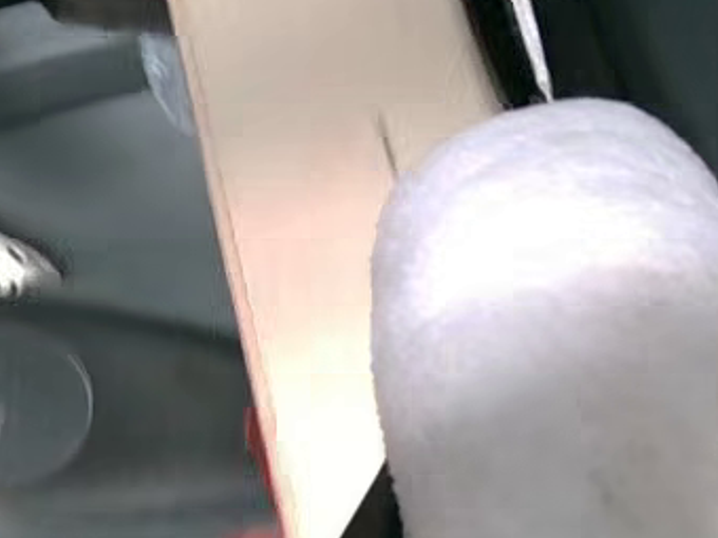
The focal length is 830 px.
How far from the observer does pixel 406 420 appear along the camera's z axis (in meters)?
0.059

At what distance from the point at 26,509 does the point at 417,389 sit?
11.24 inches

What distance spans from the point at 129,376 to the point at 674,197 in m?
0.312

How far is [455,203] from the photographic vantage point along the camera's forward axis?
0.064 m

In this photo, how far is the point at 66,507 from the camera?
0.316 metres

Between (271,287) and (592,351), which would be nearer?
(592,351)

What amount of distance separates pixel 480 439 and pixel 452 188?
0.069 feet

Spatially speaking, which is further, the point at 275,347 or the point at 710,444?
the point at 275,347

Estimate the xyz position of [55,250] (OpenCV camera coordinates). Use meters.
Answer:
(-0.329, -0.019, 0.945)

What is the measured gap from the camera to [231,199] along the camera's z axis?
213 mm

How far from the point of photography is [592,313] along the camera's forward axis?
5.3 centimetres

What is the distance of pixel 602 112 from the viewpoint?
7.1cm

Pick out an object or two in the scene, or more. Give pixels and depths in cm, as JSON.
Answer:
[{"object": "fuzzy white plush toy", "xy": [571, 446], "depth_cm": 5.4}]

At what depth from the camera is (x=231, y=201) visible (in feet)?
0.698

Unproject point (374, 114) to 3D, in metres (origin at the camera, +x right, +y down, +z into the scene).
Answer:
(0.004, -0.037, 0.206)

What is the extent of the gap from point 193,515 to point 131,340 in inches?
3.25

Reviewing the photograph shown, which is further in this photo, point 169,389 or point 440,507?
point 169,389

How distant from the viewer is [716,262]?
5.6 cm
